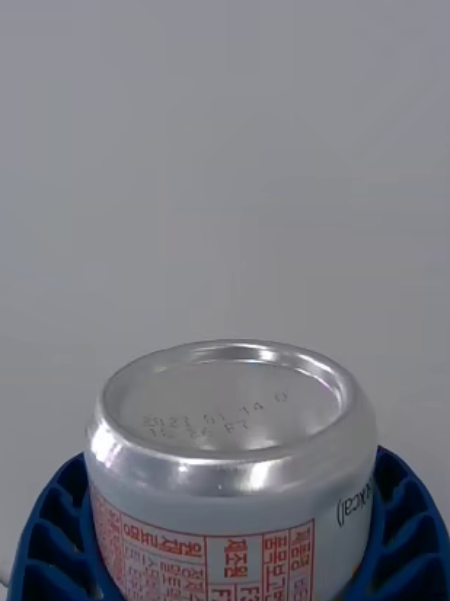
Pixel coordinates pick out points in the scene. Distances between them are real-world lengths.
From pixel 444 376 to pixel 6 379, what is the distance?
311mm

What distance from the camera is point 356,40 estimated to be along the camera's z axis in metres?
0.21

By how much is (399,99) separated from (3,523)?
0.49 m

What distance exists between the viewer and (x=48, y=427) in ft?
1.38

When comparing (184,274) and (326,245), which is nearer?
(326,245)

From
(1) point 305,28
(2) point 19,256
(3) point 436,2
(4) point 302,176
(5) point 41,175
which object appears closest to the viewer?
(3) point 436,2

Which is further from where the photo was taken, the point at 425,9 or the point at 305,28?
the point at 305,28

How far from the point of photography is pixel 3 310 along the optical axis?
39.0 cm

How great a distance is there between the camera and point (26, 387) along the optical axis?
41.4 centimetres

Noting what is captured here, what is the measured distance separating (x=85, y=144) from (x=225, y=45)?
0.10m

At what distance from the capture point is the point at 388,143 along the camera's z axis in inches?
8.55

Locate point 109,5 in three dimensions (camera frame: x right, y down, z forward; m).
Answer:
(-0.053, -0.137, 0.255)

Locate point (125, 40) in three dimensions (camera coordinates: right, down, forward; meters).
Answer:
(-0.046, -0.121, 0.258)

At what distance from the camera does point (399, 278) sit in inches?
9.30

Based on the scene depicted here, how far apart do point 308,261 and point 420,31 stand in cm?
10.3

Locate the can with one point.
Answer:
(227,480)

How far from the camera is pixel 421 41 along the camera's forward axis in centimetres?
19.7

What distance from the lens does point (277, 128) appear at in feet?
0.78
